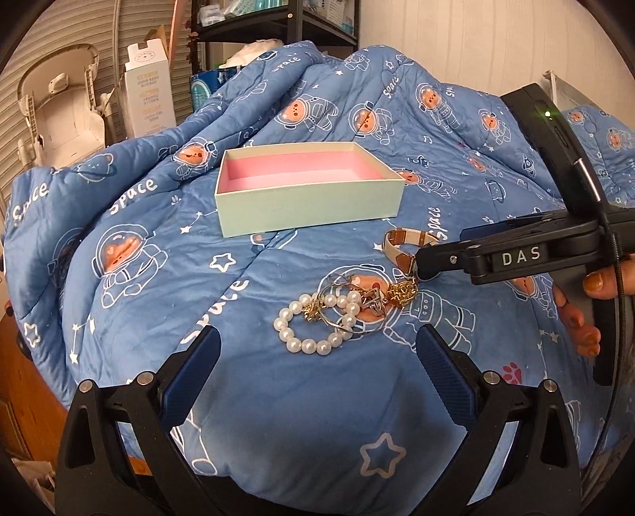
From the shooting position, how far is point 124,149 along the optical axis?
226 mm

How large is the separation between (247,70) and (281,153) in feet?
0.986

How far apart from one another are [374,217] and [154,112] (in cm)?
56.9

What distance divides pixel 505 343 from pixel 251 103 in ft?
1.572

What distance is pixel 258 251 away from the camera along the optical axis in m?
0.222

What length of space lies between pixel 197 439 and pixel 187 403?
5.6 centimetres

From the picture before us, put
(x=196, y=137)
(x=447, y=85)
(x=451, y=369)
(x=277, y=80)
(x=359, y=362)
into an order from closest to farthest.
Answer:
(x=451, y=369) < (x=359, y=362) < (x=196, y=137) < (x=277, y=80) < (x=447, y=85)

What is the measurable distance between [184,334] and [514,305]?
28.0 cm

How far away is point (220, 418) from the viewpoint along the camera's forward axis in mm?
104

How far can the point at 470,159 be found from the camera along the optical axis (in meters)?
0.467

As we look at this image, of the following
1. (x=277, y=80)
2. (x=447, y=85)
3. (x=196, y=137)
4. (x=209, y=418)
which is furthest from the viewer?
(x=447, y=85)

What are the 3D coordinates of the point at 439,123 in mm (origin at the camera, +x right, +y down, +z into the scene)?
(290, -315, 463)

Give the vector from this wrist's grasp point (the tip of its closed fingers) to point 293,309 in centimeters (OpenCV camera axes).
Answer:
(-1.6, 0.3, 3.8)

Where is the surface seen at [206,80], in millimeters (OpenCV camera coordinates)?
(-285, -453, 459)

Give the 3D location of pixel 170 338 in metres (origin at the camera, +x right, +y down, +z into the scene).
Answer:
(-0.100, 0.056, 0.138)

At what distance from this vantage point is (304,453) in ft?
0.310

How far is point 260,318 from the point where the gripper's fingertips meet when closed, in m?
0.051

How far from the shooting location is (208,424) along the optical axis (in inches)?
3.98

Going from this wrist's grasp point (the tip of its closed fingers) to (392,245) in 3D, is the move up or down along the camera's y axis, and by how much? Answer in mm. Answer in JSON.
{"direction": "up", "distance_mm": 45}

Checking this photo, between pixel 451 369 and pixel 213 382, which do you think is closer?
pixel 451 369

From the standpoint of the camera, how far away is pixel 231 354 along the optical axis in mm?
137

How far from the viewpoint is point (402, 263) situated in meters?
0.206

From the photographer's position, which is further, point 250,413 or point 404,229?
point 404,229

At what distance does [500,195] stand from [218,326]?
1.536 feet

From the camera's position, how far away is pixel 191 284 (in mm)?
179

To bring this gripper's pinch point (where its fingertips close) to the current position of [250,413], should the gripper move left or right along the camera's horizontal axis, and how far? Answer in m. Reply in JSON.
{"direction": "left", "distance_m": 0.036}

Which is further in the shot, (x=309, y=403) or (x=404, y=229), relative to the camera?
(x=404, y=229)
